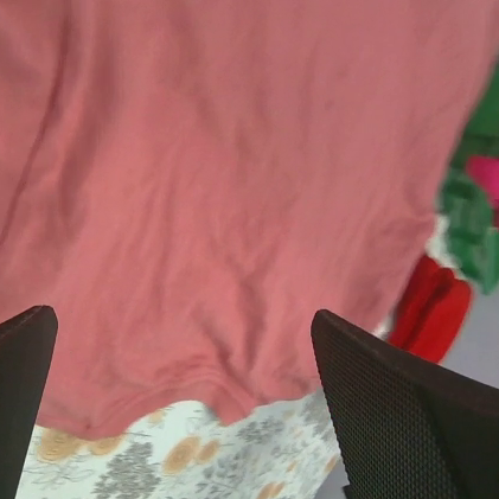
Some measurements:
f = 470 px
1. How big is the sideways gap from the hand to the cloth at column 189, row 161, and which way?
right: 3 millimeters
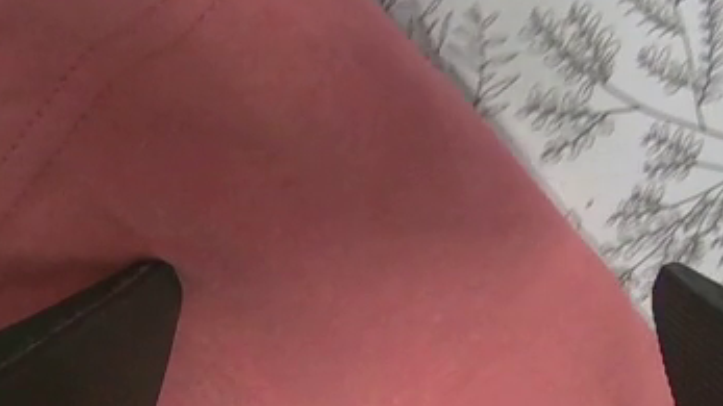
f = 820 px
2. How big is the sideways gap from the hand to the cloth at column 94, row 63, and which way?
left: 47 millimeters
